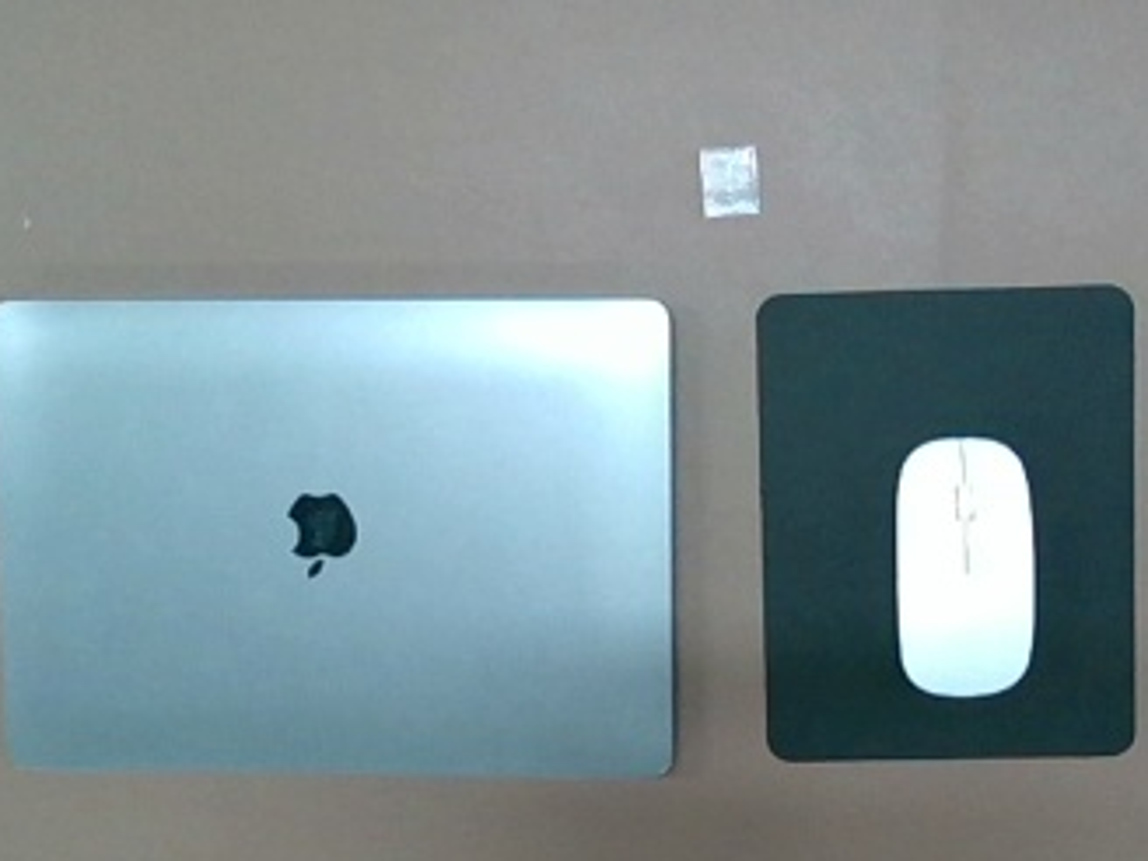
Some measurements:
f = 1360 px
Holding the camera still, in which sideways direction must the mouse @ <964, 484> be moved to be centred in the image? Answer: Left.
Is the mouse @ <964, 484> narrow enough for gripper fingers that max out at 10 cm? Answer: Yes.
If the robot picked up the small pale scrap @ <729, 169>, which way would it have to carry it in the image to reach the mouse @ <964, 484>, down or up? Answer: Down.
Taking the small pale scrap @ <729, 169> as the reference point, is the mouse @ <964, 484> to the right or to the left in the picture? Answer: Right.
